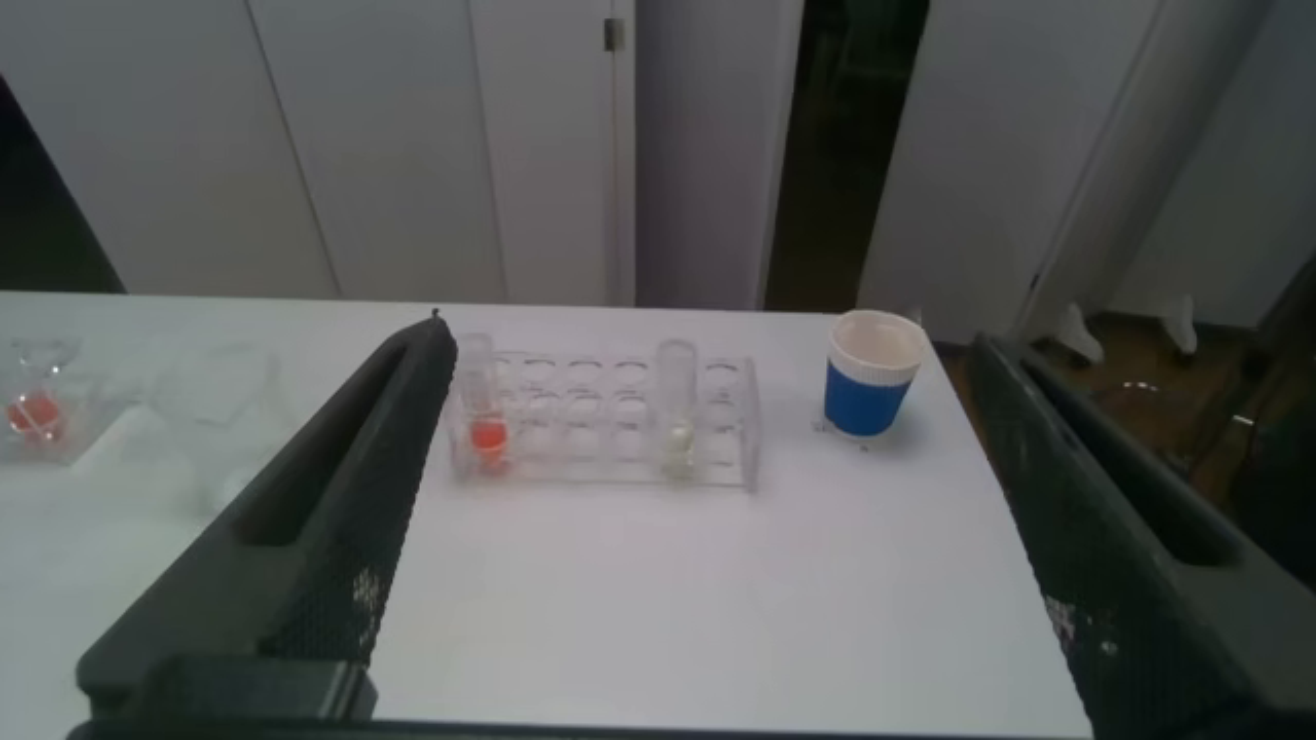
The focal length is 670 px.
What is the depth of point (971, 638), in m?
0.43
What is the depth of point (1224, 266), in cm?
171.1
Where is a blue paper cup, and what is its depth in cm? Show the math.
Location: (879, 340)
Endpoints: (868, 436), (881, 313)
Span in pixels = √((881 − 868)² + (436 − 313)²) = 124 px
True span ≈ 10.2 cm
Depth = focal length × true span / span in pixels = 670 × 10.2 / 124 = 55.1 cm
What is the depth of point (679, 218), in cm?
138.2
